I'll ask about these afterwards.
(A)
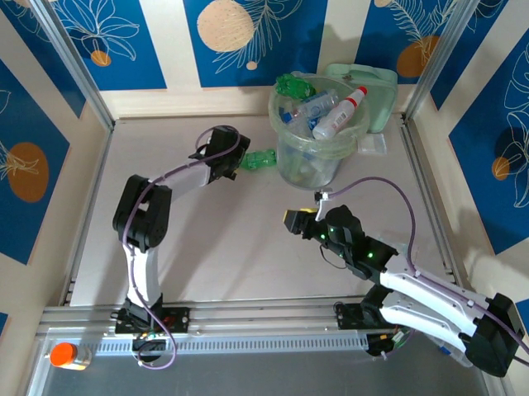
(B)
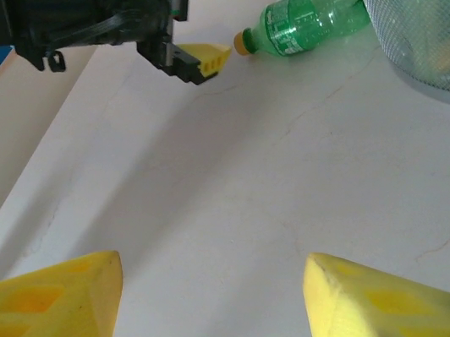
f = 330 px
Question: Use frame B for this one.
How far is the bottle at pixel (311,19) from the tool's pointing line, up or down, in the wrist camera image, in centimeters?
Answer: 4.1cm up.

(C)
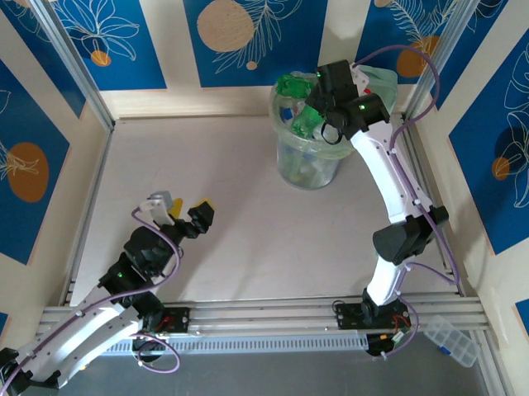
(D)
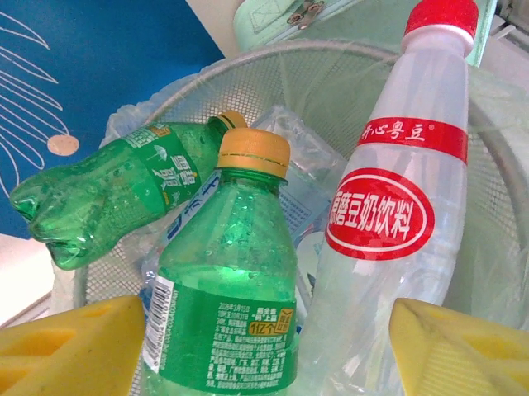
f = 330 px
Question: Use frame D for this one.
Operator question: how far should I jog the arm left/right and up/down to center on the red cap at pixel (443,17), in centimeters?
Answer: 7.8cm to the right, then 8.0cm up.

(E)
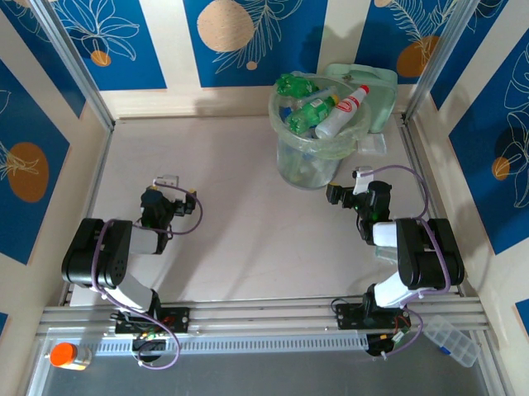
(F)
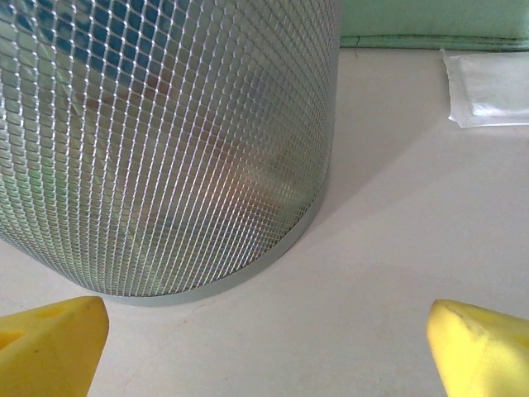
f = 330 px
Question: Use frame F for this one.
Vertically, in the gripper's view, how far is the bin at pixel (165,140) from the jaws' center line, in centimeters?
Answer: 4.4cm up.

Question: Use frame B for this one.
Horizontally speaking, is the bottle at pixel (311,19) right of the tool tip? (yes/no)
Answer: Yes.

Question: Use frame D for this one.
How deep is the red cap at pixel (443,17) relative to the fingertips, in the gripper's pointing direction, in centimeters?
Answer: 9.5cm.

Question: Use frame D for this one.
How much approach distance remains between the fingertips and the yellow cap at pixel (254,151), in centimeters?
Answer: 5.1cm.

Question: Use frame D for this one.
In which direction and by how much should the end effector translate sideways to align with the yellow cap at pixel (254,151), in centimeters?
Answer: 0.5cm to the left.

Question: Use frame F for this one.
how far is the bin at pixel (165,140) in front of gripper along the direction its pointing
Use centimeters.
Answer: 2.6cm.

